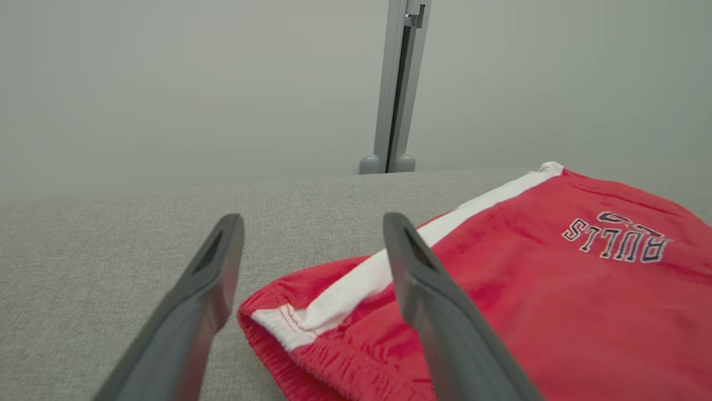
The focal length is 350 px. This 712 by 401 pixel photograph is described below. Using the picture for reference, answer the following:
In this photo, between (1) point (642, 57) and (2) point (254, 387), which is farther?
(1) point (642, 57)

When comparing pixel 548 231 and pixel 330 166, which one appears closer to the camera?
pixel 548 231

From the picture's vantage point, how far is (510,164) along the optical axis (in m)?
0.783

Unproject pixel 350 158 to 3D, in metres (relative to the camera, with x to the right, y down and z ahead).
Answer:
(-0.010, -0.084, 0.701)

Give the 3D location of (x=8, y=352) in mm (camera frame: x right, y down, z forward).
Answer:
(-180, 80, 160)

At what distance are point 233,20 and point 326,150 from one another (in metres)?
0.274

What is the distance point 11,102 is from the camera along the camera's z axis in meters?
0.509

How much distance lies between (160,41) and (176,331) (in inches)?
23.47

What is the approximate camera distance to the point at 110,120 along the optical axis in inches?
22.07

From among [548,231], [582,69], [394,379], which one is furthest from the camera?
[582,69]

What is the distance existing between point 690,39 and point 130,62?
3.369 feet

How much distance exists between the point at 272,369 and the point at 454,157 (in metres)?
0.669

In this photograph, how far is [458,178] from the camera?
1.229 feet

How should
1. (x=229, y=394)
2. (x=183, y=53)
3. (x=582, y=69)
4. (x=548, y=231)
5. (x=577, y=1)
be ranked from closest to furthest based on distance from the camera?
(x=229, y=394), (x=548, y=231), (x=183, y=53), (x=577, y=1), (x=582, y=69)

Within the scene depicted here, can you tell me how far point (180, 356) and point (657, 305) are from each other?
0.785ft

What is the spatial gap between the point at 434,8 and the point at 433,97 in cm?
15.0

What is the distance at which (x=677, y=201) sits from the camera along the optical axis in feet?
1.156

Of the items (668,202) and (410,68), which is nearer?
(668,202)

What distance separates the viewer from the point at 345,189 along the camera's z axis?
34.2 centimetres

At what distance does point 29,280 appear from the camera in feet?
0.675

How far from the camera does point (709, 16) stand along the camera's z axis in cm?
68.4

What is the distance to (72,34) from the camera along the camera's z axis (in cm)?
48.3

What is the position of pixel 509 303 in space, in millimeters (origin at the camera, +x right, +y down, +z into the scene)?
(82, 56, 197)
